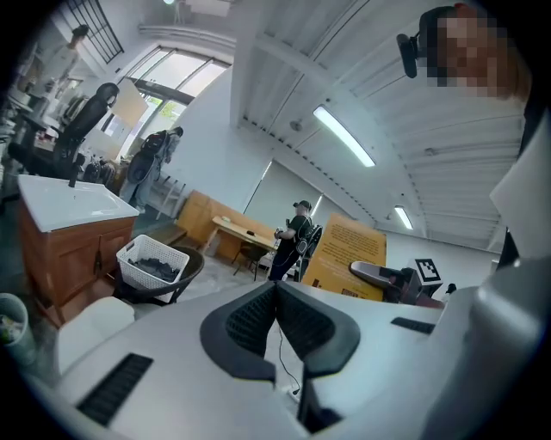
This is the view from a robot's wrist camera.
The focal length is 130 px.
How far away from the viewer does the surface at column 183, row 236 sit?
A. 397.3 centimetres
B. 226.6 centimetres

B.

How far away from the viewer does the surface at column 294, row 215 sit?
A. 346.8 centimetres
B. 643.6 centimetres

A.

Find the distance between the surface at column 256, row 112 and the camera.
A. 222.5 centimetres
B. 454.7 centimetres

A.

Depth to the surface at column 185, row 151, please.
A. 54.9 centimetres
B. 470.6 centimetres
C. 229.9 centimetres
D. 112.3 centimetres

C.

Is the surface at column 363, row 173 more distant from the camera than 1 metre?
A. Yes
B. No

A.

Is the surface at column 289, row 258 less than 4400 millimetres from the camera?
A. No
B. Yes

B.

